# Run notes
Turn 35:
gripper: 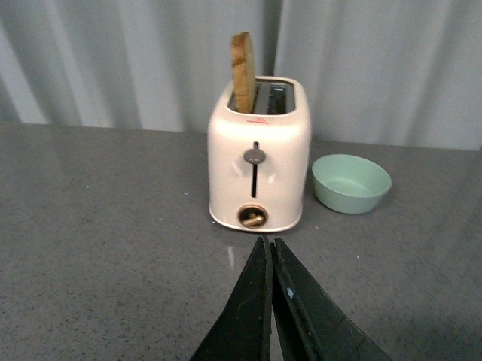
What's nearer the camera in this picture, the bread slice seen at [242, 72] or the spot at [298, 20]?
bread slice seen at [242, 72]
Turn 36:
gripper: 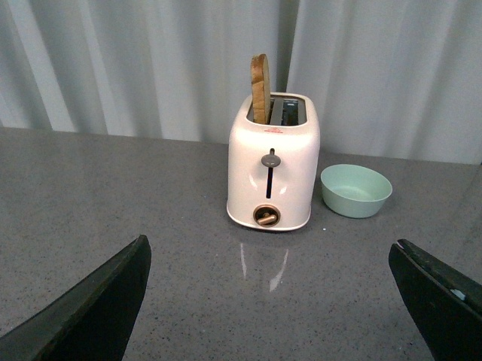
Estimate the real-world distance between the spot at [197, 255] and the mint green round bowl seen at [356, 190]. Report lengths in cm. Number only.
32.6
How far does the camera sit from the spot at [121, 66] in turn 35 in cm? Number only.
62.5
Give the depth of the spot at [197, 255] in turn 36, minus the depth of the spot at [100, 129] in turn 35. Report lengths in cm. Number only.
-28.6
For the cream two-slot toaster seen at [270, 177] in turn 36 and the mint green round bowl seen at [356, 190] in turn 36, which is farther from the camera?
mint green round bowl
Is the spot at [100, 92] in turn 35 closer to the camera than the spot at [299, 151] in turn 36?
No.
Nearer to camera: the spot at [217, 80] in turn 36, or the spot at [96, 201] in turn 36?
spot at [96, 201] in turn 36
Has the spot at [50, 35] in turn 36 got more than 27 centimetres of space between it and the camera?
Yes.
